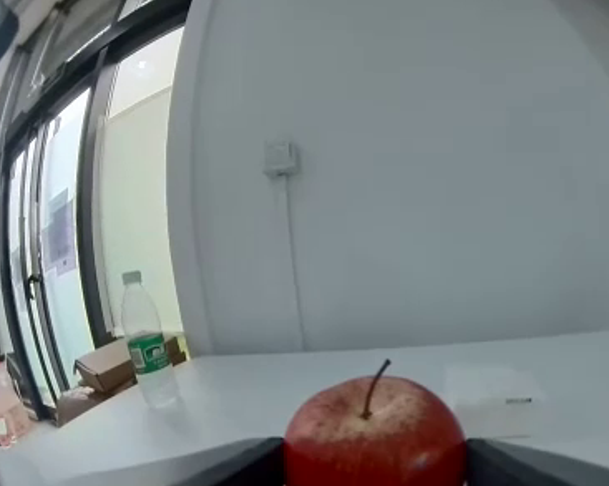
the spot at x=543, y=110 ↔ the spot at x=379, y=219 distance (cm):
61.2
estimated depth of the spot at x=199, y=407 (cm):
36.1
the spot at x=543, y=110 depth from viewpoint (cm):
52.2
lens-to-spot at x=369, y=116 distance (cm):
64.9
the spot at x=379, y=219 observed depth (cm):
62.5
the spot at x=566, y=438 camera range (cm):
10.7
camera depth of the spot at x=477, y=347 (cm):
39.6
